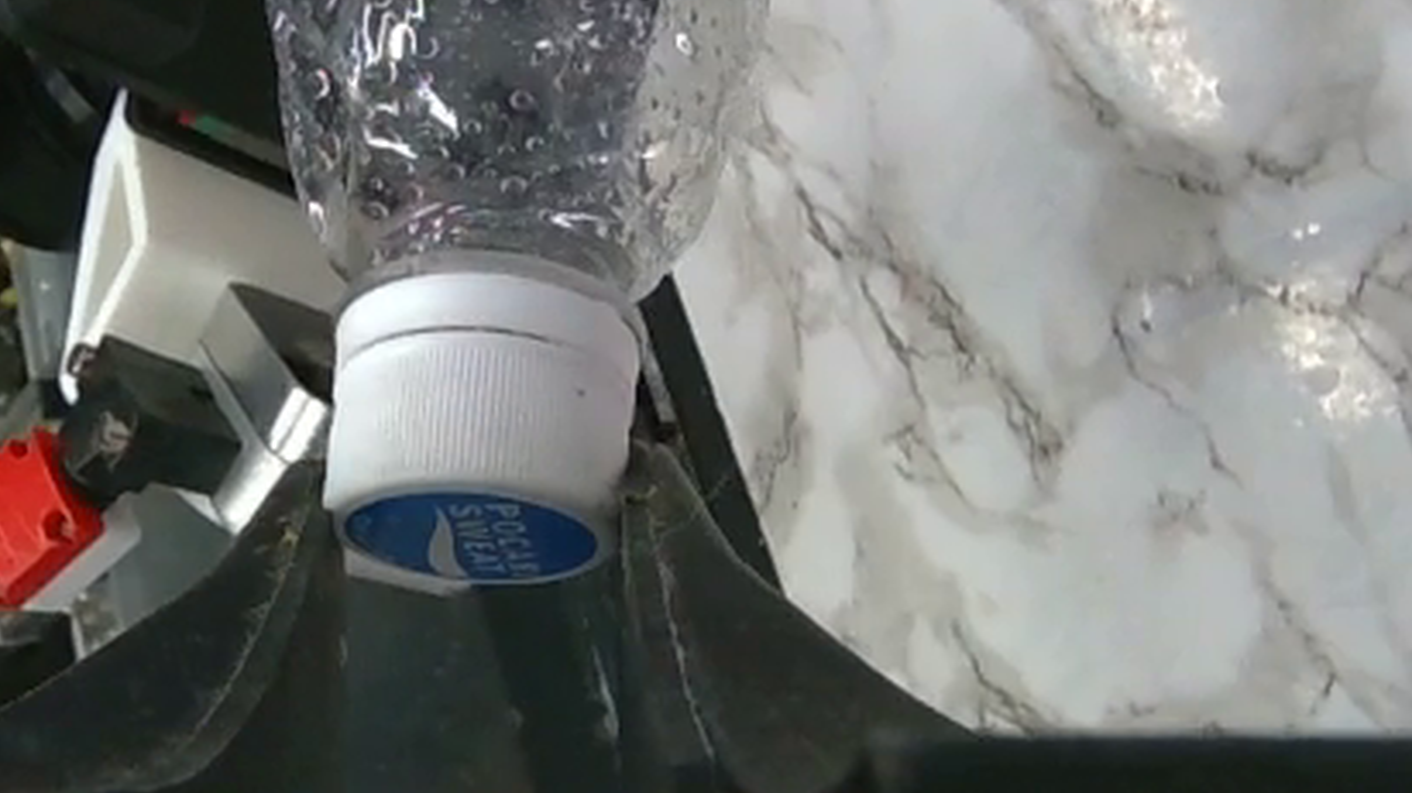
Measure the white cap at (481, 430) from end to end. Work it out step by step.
Physical span ~ 3.2 cm
Edge pixels: (470, 581), (493, 276)
Span in the image = sqrt((493 - 470)**2 + (581 - 276)**2) = 306 px
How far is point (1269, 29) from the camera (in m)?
0.344
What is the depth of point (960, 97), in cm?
41.3
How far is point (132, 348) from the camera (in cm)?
18.4
